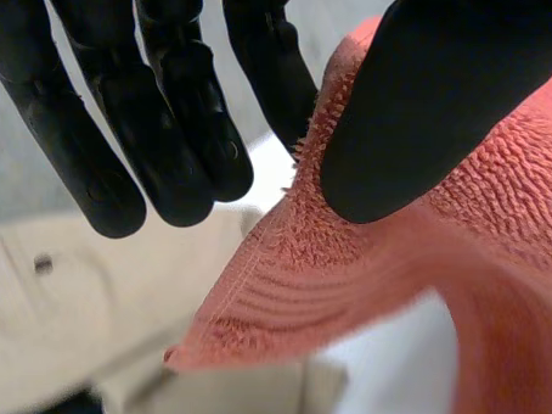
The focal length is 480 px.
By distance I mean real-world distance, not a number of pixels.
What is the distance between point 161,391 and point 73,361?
7.7 centimetres

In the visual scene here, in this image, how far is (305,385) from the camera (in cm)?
29.7

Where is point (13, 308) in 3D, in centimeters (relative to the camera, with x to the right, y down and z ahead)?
(-21.6, 8.4, 37.3)

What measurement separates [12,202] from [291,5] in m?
0.452

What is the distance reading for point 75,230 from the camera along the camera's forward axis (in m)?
0.437

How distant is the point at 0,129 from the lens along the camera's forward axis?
1.715ft

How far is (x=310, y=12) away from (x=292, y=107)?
61.1 cm

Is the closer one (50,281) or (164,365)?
(164,365)

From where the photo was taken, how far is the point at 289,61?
0.465 feet

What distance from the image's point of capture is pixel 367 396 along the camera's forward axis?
0.286 meters

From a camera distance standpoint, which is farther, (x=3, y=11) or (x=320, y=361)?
(x=320, y=361)

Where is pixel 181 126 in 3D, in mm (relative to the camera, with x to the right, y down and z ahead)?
(-26, -22, 132)

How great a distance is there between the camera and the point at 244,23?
5.49 inches

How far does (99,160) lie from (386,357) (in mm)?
244

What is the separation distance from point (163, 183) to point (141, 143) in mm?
11

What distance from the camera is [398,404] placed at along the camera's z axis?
0.276 meters

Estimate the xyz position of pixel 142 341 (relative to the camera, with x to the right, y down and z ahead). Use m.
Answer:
(-0.092, 0.093, 0.318)

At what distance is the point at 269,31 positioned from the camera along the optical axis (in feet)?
0.458

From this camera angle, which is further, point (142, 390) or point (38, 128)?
point (142, 390)

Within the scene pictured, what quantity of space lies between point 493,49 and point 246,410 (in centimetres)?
25.3

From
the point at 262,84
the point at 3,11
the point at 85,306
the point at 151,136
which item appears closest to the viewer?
the point at 3,11

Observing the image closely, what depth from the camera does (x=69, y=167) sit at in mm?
112

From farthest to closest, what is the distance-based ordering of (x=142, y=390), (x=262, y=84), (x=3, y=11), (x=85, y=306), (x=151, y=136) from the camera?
(x=85, y=306)
(x=142, y=390)
(x=262, y=84)
(x=151, y=136)
(x=3, y=11)
